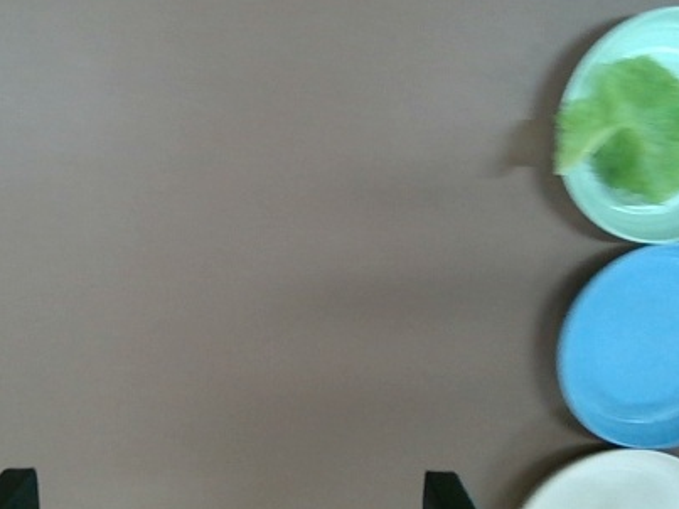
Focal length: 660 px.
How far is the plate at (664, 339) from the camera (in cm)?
64.0
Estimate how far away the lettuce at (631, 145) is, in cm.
55.1
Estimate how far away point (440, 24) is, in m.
0.547
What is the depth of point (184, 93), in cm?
54.0
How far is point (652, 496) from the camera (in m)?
0.643
